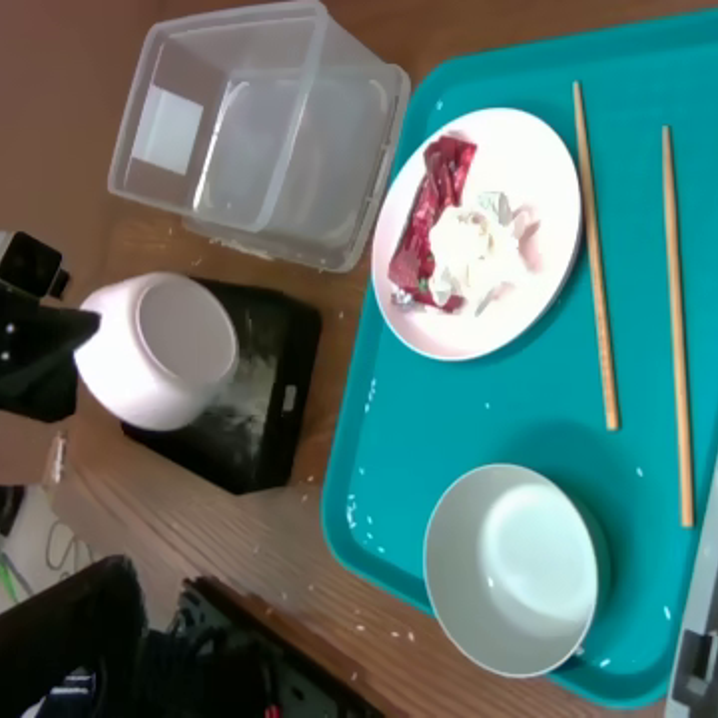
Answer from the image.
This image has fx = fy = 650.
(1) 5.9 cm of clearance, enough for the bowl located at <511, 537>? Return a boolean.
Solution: false
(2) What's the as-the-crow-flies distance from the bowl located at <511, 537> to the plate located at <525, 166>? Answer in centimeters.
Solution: 25.5
